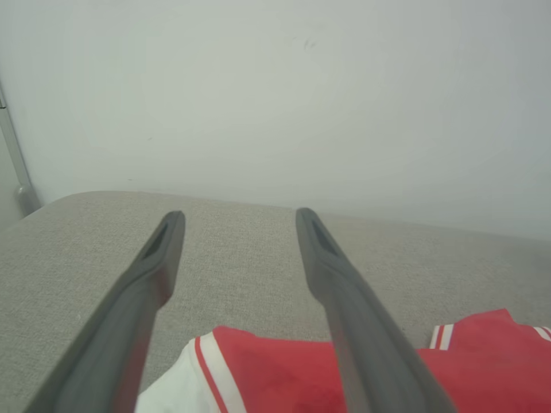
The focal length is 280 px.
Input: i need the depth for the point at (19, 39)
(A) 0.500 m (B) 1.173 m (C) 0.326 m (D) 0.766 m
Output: (A)
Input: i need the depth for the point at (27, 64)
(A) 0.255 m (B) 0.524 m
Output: (B)
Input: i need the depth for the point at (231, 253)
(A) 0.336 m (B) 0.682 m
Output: (A)
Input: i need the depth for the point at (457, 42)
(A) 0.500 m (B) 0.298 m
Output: (A)
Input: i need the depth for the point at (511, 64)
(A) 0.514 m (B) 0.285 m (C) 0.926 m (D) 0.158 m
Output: (A)
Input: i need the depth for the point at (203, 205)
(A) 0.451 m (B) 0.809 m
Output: (A)
